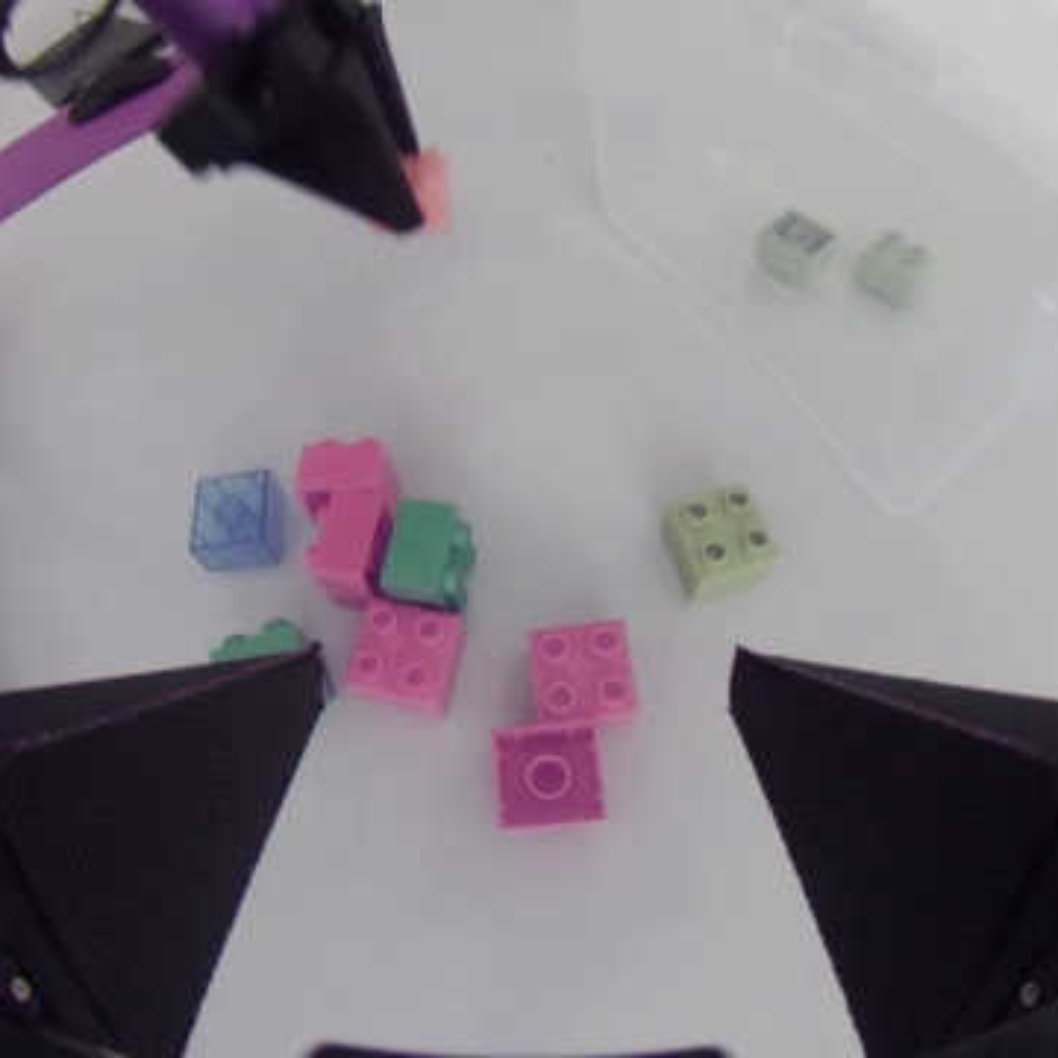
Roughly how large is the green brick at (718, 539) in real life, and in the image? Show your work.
Real span ≈ 3.4 cm
Opposite edges: (673, 556), (765, 523)
Span in the image = √((765 - 673)² + (556 - 523)²) = 98 px
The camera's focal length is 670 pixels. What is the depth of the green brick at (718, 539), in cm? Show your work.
Distance from the camera = focal length · real span / span in the image = 670 · 3.4 / 98 = 23.2 cm
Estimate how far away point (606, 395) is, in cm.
27.9
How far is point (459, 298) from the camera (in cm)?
31.4
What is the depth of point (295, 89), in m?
0.165
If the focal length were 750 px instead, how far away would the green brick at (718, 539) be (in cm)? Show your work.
Distance from the camera = focal length · real span / span in the image = 750 · 3.4 / 98 = 26.0 cm
